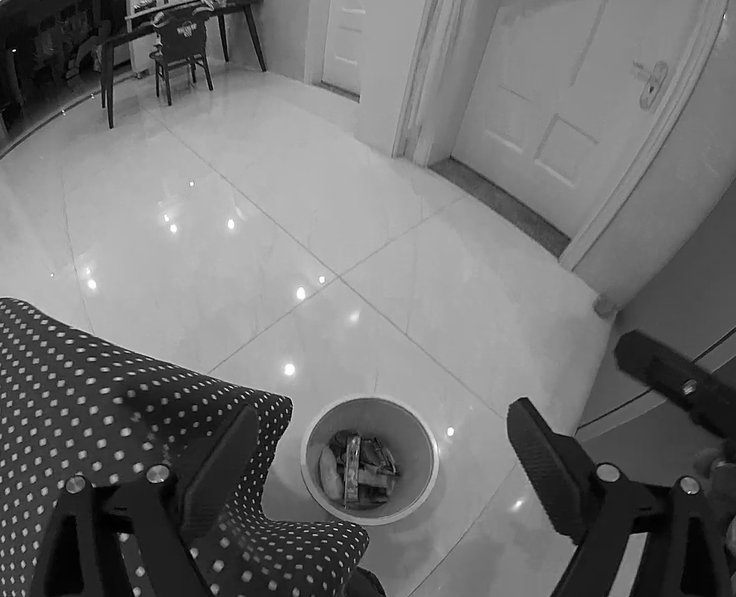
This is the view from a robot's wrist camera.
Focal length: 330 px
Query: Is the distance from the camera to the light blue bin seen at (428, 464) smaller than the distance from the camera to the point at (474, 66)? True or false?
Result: true
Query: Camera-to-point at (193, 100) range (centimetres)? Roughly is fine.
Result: 194 cm
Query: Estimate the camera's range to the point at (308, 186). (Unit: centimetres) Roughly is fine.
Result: 137 cm
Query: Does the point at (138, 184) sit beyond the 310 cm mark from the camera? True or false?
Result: false
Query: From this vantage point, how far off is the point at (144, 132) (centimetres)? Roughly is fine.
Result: 162 cm
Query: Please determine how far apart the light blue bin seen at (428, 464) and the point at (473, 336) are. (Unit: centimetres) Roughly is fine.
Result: 54 cm
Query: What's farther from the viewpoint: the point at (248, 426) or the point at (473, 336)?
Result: the point at (473, 336)
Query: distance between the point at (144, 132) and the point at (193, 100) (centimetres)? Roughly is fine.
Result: 54 cm
